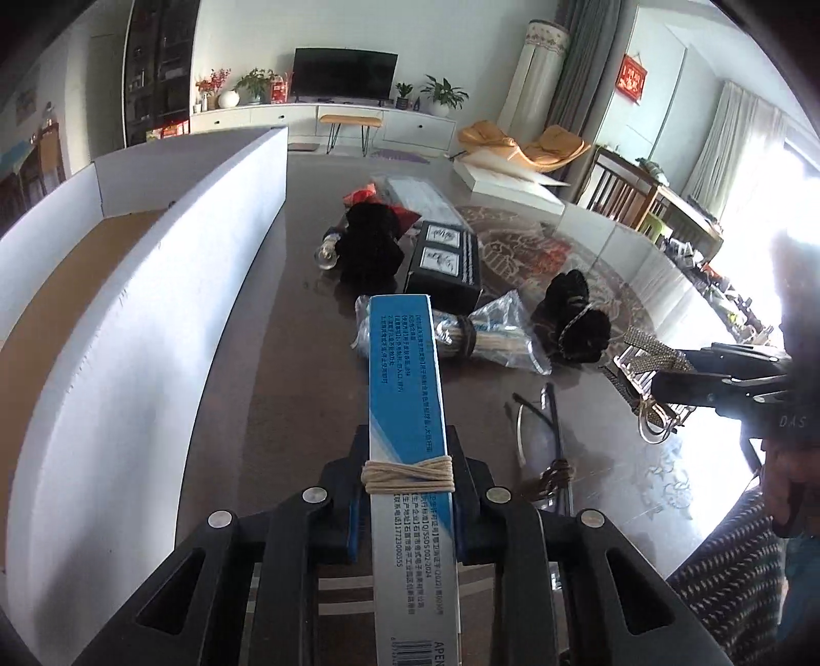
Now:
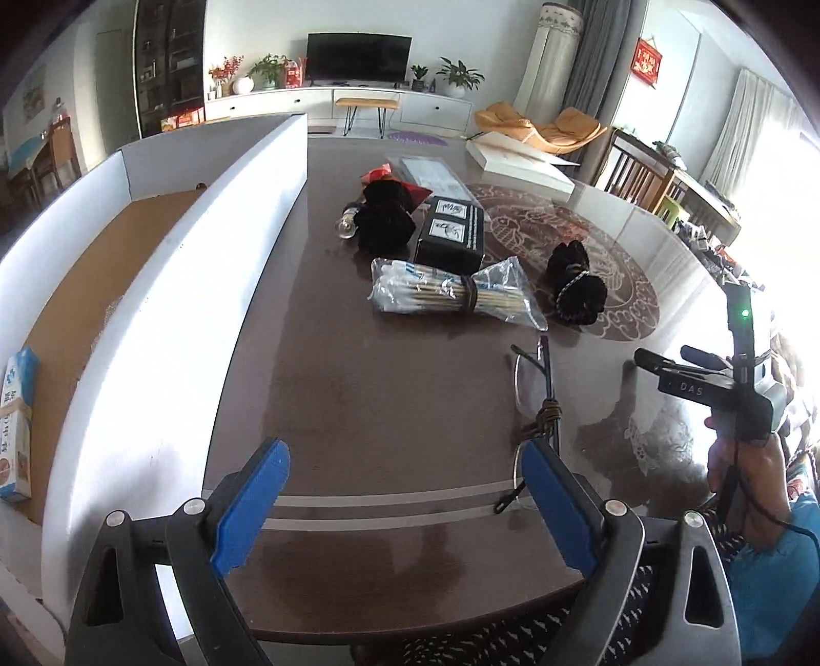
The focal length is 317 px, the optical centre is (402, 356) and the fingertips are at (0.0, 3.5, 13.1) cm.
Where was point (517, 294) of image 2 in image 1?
[519, 334]
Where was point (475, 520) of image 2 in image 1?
[479, 594]
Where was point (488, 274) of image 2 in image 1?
[487, 314]
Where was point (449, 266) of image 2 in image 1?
[442, 302]
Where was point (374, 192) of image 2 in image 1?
[358, 216]
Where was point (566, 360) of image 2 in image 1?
[567, 403]
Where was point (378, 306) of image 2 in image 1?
[363, 355]
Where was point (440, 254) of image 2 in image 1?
[431, 289]
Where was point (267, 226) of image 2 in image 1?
[240, 251]
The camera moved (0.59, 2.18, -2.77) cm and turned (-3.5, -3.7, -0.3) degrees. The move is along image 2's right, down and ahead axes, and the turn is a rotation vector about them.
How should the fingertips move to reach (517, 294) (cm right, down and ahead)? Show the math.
Same point in image 1: (519, 334)
Lens distortion: too large to triangulate
Depth: about 24.2 cm
Right of the camera: about 9.4 cm
Down from the camera: about -5.0 cm
From the fingertips = (right, down, depth) - fingertips = (9.4, -5.0, 24.2) - (0.0, 3.5, 13.1) = (9.4, -8.5, 11.1) cm
Between the fingers? no
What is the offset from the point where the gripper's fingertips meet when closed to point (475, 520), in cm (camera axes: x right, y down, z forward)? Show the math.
Same point in image 1: (479, 594)
Lens distortion: too large to triangulate
Depth: about 15.9 cm
Right of the camera: about 4.1 cm
Down from the camera: about 9.3 cm
From the fingertips = (right, down, depth) - fingertips = (4.1, 9.3, 15.9) - (0.0, 3.5, 13.1) = (4.1, 5.8, 2.8) cm
Between the fingers? no
